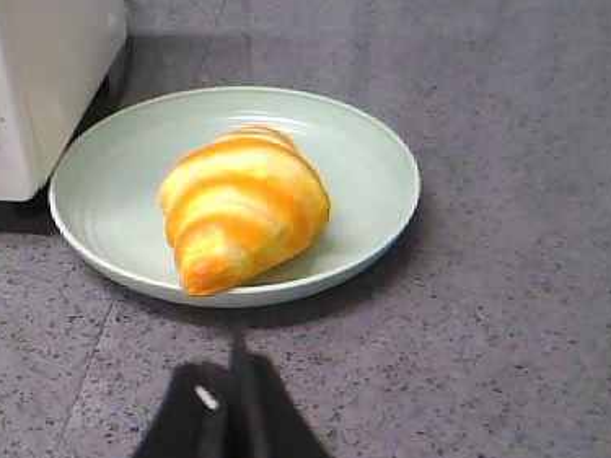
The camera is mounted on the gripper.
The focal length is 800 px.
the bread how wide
0.076 metres
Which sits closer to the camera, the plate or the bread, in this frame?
the bread
